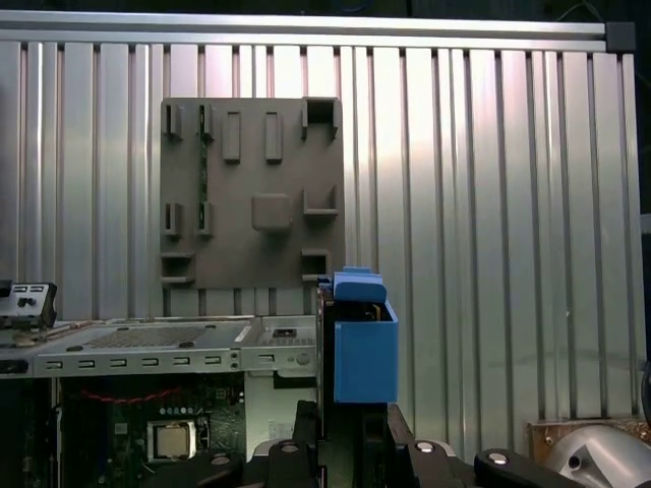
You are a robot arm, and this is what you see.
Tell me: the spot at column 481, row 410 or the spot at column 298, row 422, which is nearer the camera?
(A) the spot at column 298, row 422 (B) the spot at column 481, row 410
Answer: A
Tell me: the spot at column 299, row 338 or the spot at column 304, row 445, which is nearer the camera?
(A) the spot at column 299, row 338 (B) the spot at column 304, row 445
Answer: B
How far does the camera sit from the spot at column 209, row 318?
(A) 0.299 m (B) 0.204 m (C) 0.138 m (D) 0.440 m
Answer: D
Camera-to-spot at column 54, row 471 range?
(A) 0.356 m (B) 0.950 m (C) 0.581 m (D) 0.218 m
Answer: A
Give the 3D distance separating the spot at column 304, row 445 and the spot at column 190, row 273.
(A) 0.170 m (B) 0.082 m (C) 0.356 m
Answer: C
